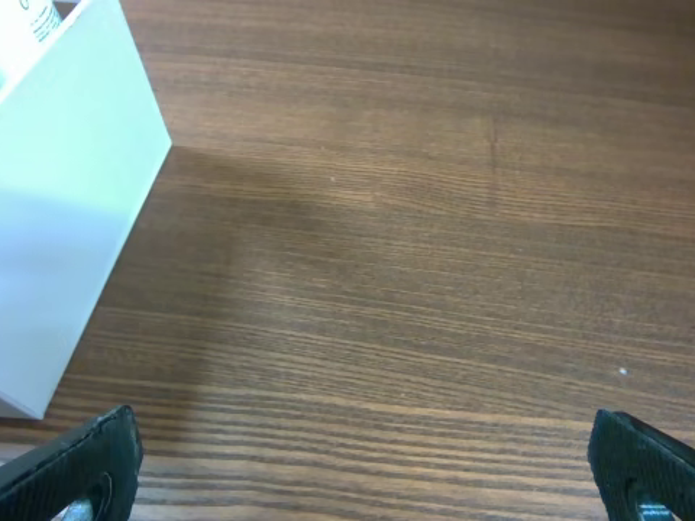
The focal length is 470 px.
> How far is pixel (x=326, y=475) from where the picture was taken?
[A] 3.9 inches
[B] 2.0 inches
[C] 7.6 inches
C
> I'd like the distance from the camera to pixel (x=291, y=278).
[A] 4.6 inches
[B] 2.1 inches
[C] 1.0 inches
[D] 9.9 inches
D
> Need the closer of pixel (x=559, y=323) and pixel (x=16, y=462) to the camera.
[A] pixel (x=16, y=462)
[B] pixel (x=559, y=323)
A
